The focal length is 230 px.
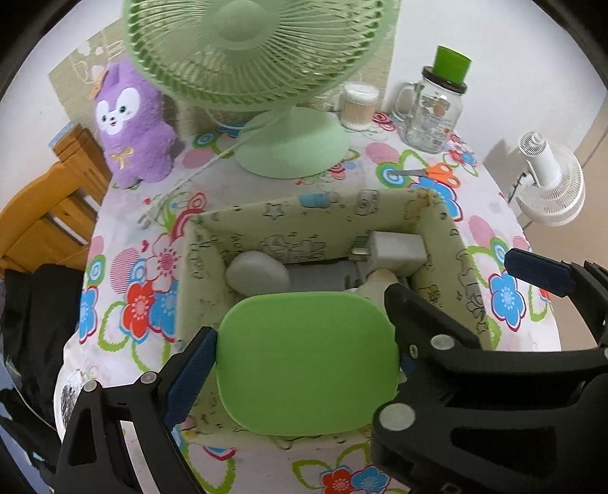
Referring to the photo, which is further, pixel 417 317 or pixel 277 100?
pixel 277 100

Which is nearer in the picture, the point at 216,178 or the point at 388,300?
the point at 388,300

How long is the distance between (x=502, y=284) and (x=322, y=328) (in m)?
0.28

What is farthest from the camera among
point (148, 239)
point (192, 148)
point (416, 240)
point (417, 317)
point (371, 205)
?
point (192, 148)

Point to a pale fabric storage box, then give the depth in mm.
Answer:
(304, 212), 159 mm

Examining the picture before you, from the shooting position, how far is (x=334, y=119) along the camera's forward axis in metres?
0.33

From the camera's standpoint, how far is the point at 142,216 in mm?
276

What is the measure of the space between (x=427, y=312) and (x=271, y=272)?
13.4 centimetres

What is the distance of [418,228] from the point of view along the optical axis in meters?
0.18

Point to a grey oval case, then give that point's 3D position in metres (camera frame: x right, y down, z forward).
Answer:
(258, 273), at (-0.038, 0.007, 0.184)

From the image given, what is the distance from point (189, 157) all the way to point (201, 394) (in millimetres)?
353

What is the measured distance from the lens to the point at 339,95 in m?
0.32

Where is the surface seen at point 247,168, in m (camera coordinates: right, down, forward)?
(-0.082, -0.136, 0.300)

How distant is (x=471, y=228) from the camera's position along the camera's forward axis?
0.864ft

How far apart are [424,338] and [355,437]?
72 millimetres

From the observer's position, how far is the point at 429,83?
8.71 inches

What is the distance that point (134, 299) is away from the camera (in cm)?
22.7

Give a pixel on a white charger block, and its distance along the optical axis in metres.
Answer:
(397,248), 0.176 metres

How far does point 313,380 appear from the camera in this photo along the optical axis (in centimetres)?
9.9

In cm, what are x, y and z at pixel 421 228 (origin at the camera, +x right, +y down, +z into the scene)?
(9.8, -3.2, 18.1)
